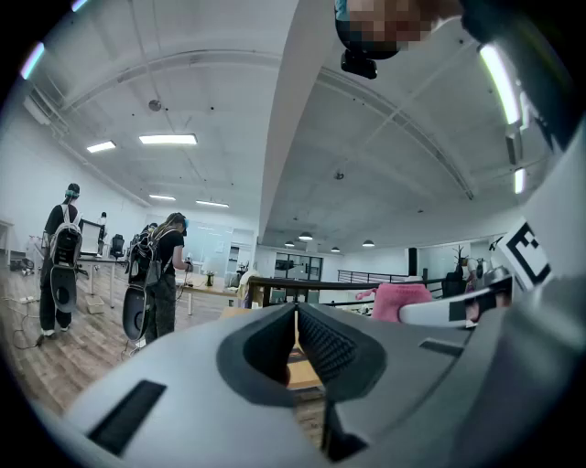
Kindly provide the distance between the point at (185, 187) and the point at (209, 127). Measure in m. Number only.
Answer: 3.49
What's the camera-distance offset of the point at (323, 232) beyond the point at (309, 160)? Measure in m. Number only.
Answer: 3.98
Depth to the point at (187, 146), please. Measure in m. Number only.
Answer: 2.65
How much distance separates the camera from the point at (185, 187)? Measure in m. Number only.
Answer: 4.56
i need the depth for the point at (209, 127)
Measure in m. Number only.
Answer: 2.20
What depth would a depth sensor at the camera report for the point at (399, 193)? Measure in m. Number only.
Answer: 3.44
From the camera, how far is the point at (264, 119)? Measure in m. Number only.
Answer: 2.13
